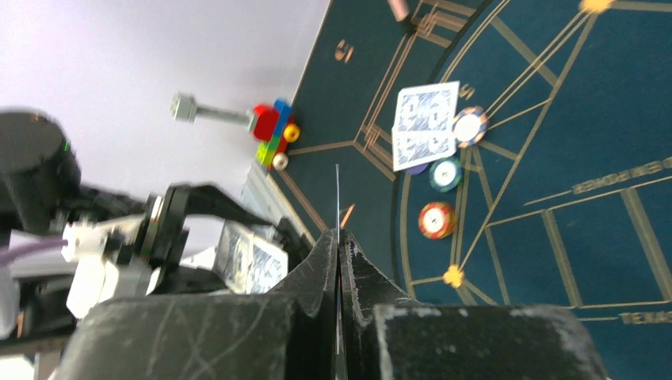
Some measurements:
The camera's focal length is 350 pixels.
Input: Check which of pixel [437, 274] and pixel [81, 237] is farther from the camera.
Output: pixel [437, 274]
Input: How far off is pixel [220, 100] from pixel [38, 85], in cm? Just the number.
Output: 27.3
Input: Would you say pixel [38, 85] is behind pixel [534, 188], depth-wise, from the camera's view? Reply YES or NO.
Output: YES
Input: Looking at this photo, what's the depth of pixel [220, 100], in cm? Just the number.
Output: 67.3
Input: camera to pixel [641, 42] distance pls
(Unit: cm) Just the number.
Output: 27.3
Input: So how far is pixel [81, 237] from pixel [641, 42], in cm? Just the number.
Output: 42.9
